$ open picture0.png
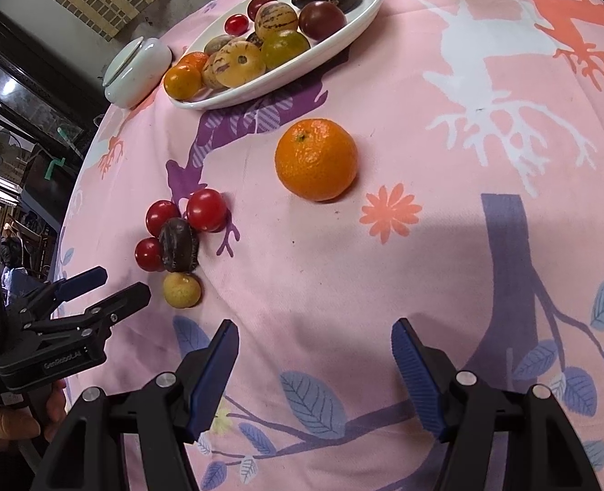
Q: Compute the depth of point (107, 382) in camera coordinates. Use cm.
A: 22.5 centimetres.
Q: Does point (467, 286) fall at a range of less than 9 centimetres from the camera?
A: No.
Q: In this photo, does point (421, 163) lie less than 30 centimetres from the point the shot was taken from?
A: Yes.
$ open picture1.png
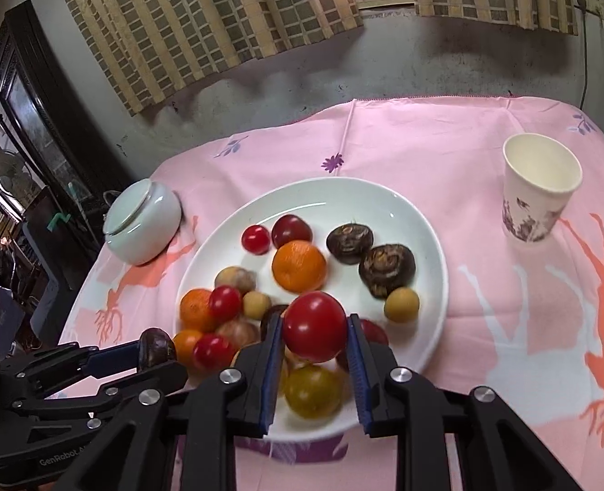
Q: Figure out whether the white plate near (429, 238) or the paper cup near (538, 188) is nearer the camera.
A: The paper cup.
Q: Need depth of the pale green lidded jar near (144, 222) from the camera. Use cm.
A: 34.7 centimetres.
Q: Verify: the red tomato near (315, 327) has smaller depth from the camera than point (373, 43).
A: Yes.
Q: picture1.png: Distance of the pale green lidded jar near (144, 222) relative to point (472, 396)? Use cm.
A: 40.2 centimetres.
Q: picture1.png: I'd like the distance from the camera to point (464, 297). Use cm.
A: 19.6 centimetres.
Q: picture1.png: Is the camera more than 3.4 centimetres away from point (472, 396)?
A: Yes.
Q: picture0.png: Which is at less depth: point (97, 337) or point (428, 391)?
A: Point (428, 391).
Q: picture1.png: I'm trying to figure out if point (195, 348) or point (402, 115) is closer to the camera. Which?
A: Point (195, 348).
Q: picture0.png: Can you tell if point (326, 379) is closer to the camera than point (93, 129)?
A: Yes.
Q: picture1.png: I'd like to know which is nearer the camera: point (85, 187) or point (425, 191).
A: Point (425, 191).
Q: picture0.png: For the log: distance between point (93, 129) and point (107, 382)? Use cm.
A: 140.7 centimetres.
